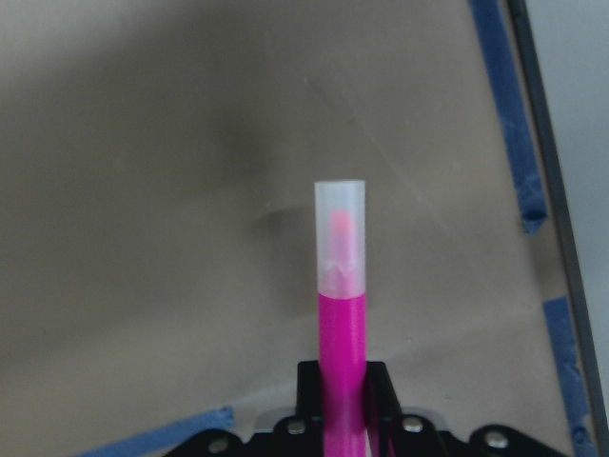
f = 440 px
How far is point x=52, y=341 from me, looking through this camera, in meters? Estimated at 0.170 meters.
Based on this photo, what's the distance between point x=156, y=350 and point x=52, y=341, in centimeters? Roughly 4.0 centimeters in a straight line.
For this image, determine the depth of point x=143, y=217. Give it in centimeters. It's about 16.0 centimeters away.
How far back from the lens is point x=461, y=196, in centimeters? It's about 16.3 centimeters away.
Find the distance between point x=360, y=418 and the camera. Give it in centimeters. Roughly 11.7 centimeters from the viewpoint.
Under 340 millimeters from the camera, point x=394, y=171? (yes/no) Yes.
